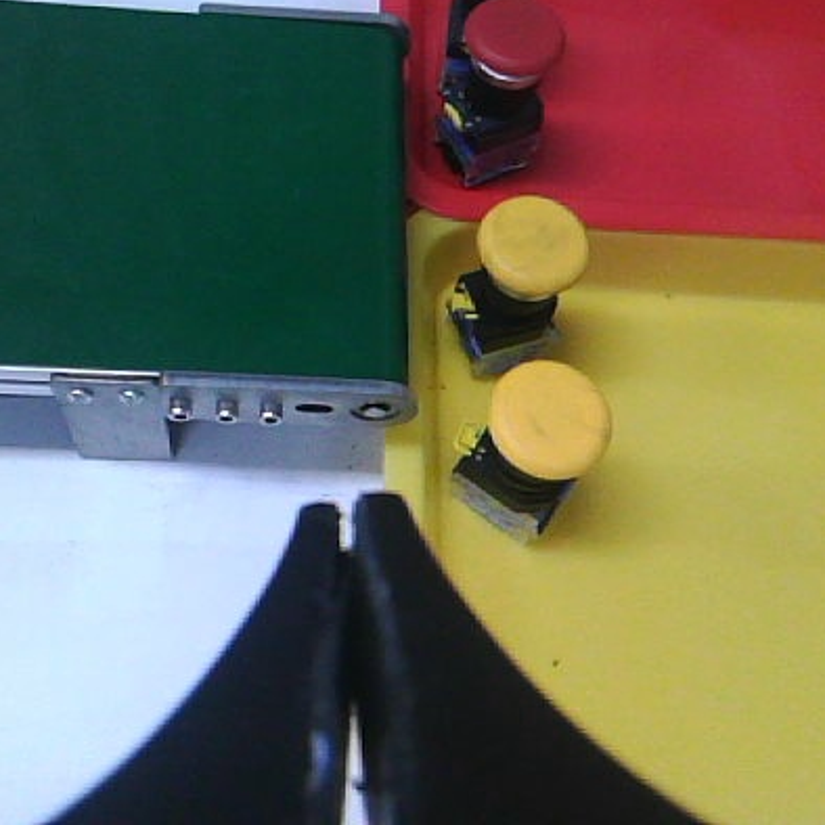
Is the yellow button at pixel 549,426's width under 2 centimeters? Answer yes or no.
No.
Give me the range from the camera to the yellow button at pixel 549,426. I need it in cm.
31.4 centimeters.
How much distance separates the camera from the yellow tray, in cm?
36.6 centimeters.
